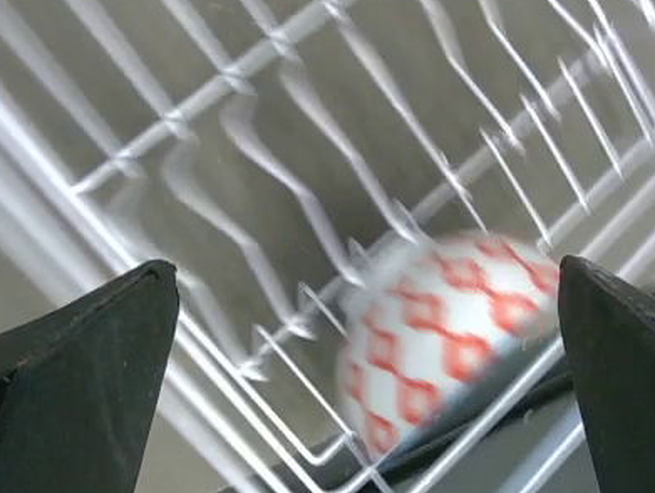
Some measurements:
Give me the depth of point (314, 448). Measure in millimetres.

About 345 millimetres

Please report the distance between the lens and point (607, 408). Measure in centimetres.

About 11.8 centimetres

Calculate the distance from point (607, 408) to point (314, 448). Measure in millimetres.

About 246 millimetres

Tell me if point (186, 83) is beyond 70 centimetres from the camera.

No

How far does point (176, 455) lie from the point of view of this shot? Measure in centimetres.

About 32.4 centimetres

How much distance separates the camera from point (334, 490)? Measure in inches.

About 13.9 inches

